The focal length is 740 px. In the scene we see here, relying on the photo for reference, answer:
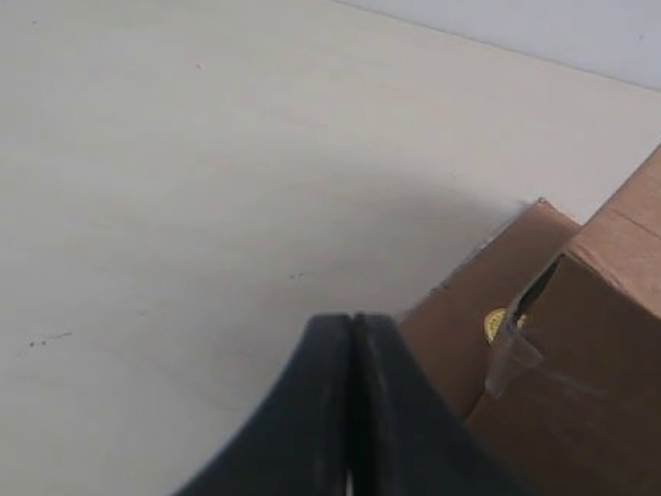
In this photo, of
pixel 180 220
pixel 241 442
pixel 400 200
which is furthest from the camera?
pixel 400 200

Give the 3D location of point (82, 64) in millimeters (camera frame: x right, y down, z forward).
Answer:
(-162, -120, 484)

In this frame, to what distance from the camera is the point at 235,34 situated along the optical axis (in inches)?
22.12

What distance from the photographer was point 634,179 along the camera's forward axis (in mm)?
321

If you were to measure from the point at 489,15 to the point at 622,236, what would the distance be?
413 millimetres

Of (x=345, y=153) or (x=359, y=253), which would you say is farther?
(x=345, y=153)

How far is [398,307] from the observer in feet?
1.258

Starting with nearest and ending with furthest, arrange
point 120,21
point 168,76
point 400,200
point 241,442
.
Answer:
point 241,442, point 400,200, point 168,76, point 120,21

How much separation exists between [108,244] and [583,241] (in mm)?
225

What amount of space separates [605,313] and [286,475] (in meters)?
0.216

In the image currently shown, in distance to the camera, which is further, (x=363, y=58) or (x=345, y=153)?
(x=363, y=58)

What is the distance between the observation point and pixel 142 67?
497 mm

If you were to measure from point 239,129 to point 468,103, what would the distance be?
19.2cm

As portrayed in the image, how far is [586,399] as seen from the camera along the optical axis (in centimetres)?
28.6

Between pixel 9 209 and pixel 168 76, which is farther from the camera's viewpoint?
pixel 168 76

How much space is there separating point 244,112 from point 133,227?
13.4 centimetres

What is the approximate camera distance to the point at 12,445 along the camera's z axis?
29.0 centimetres

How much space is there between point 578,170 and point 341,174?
0.607 ft

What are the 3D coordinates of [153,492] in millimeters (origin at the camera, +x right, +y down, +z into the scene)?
(-65, 89, 289)

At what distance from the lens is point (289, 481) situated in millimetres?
74

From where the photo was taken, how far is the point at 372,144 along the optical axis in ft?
1.611

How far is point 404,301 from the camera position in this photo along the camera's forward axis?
1.274ft

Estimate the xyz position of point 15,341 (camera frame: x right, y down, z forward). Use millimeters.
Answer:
(-131, 38, 322)
